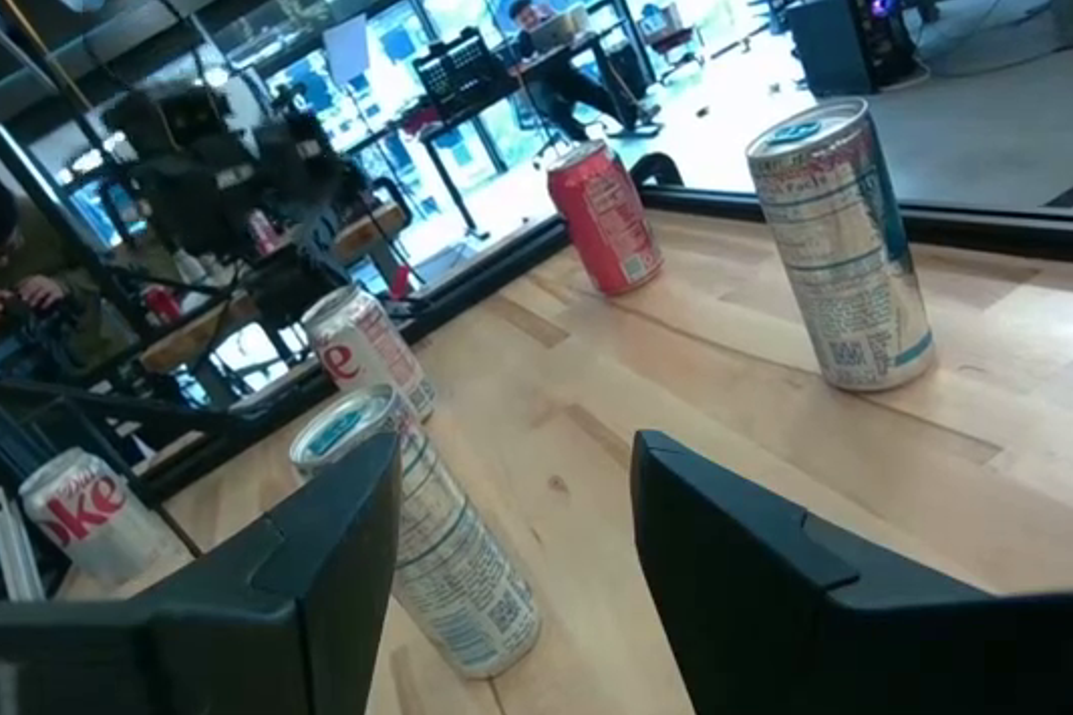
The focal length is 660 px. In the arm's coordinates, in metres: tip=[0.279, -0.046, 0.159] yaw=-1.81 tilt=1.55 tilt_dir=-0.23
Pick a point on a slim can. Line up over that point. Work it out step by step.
Slim can: at (359, 345)
Spot straight below the gripper: below the image
Gap right in the image: about -0.149 m
Gap up in the image: about 0.394 m
Image right, in the arm's axes = (cos(yaw), sin(yaw)) = (cos(-1.81), sin(-1.81)) = (-0.237, -0.972)
Image up, in the arm's axes = (-sin(yaw), cos(yaw)) = (0.972, -0.237)
Move = gap right * image right + gap up * image up = -0.149 * (-0.237, -0.972) + 0.394 * (0.972, -0.237) = (0.418, 0.051) m
Target = tip + move = (0.279, -0.046) + (0.418, 0.051) = (0.697, 0.005) m
Length of the move = sqrt(0.418^2 + 0.051^2) = 0.421 m
Lined up before moving (within 0.02 m)? 0.421 >= 0.02, so no
